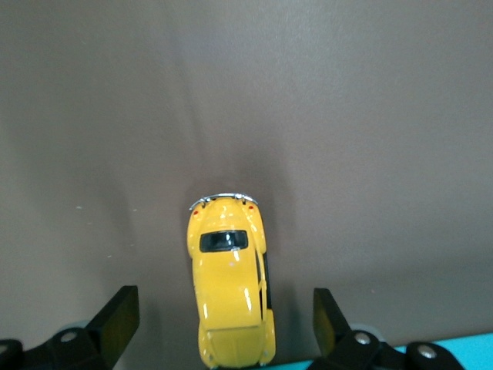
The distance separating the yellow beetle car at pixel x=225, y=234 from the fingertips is 1.4 inches.
